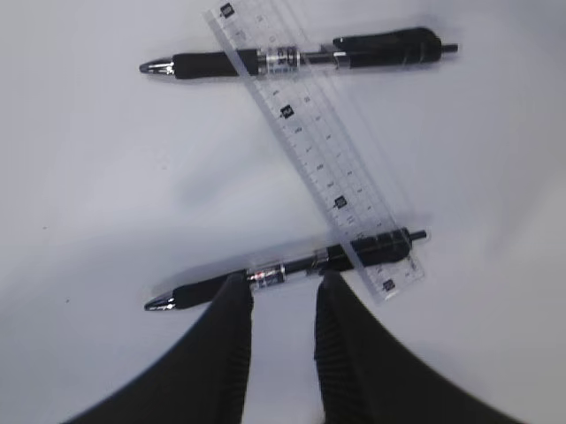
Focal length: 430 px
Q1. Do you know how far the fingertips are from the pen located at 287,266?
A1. 0.105 metres

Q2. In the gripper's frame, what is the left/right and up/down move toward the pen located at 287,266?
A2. 0.005 metres to the right / 0.054 metres down

